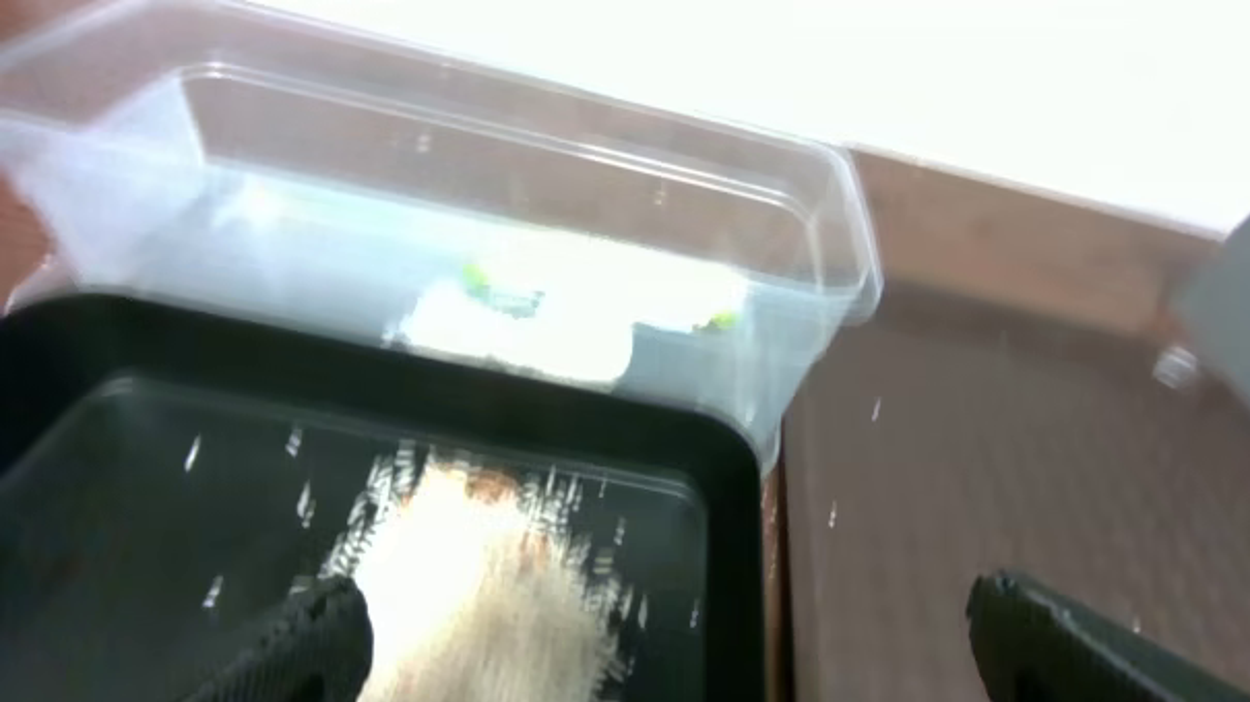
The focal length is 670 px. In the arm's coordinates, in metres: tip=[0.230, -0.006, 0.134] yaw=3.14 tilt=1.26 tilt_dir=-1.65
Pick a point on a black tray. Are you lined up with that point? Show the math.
Black tray: at (139, 380)
Spot straight below the gripper: below the picture
Error right in the picture ≈ -0.182 m
Error up in the picture ≈ 0.141 m
Picture right, in the arm's axes = (cos(yaw), sin(yaw)) = (cos(3.14), sin(3.14)) = (-1.000, 0.002)
Picture up, in the arm's axes = (-sin(yaw), cos(yaw)) = (-0.002, -1.000)
Move = error right · picture right + error up · picture up = -0.182 · (-1.000, 0.002) + 0.141 · (-0.002, -1.000) = (0.182, -0.141) m
New position = tip + move = (0.230, -0.006) + (0.182, -0.141) = (0.412, -0.147) m
Distance to move = √(0.182² + (-0.141)²) = 0.230 m
Lined up (within 0.02 m)? 0.230 ≥ 0.02, so no
